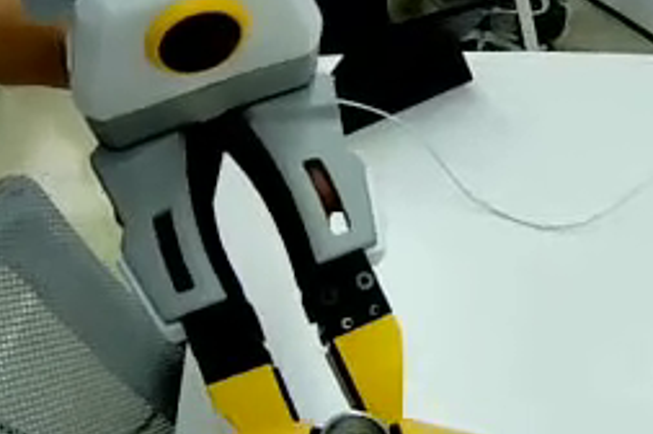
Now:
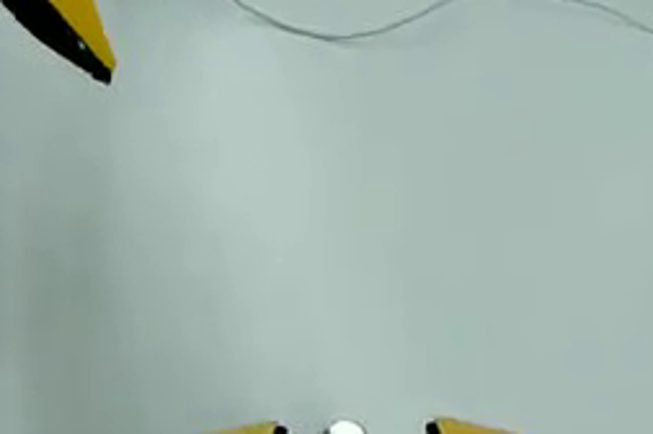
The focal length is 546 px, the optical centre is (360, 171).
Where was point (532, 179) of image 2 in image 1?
out of view
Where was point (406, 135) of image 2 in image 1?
[615, 311]
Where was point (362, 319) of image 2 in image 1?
out of view
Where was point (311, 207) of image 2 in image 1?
[555, 370]
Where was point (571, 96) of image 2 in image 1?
out of view
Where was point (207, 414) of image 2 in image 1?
out of view
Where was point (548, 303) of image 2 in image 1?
out of view
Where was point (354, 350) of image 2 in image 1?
out of view
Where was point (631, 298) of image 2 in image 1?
out of view
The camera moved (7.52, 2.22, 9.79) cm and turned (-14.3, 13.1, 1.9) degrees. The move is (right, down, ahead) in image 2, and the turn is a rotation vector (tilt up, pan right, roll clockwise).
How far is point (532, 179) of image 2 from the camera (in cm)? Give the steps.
In image 1: out of view, so can't triangulate
Depth ≈ 30.2 cm
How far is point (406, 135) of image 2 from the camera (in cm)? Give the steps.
In image 1: (615, 311)
Lens distortion: too large to triangulate
Depth ≈ 31.4 cm
